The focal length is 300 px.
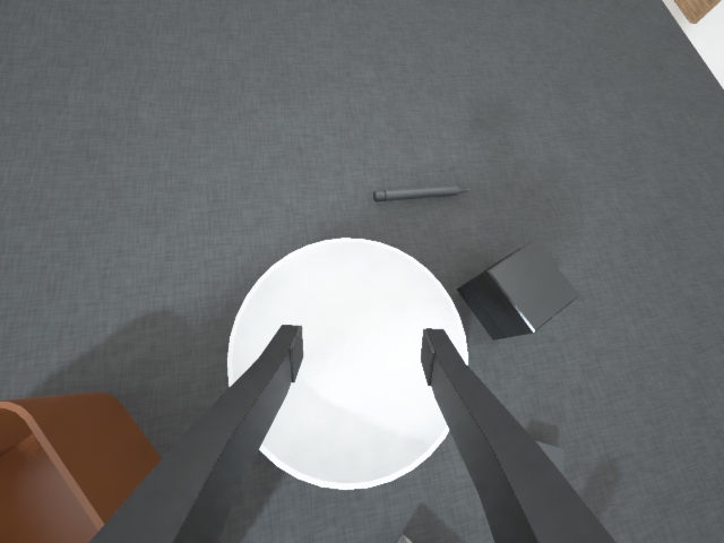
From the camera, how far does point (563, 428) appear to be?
0.845 feet

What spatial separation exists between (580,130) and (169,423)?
0.543 m

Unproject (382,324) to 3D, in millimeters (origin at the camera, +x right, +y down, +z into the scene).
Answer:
(18, 46, 259)

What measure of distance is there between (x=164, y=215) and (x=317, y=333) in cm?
17.4

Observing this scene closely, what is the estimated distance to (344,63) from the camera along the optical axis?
0.360 meters

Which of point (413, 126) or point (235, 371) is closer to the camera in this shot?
point (235, 371)

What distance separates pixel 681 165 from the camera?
1.284ft

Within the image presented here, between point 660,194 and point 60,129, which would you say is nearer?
point 60,129

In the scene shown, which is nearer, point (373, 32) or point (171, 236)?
point (171, 236)

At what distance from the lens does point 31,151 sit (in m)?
0.266

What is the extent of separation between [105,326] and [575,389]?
401 mm

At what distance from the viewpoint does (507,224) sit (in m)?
0.319

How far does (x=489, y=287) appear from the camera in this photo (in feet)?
0.790

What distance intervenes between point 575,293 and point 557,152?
22.0 cm

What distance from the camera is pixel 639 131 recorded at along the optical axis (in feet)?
1.316

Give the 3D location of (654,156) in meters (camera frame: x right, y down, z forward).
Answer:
(0.384, -0.151, 0.389)

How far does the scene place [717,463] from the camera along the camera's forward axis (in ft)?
0.879

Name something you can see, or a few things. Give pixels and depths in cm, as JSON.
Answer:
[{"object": "block", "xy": [518, 293], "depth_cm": 22.9}, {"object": "bowl", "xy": [350, 361], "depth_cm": 24.5}, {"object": "marker", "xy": [417, 192], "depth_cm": 30.2}]
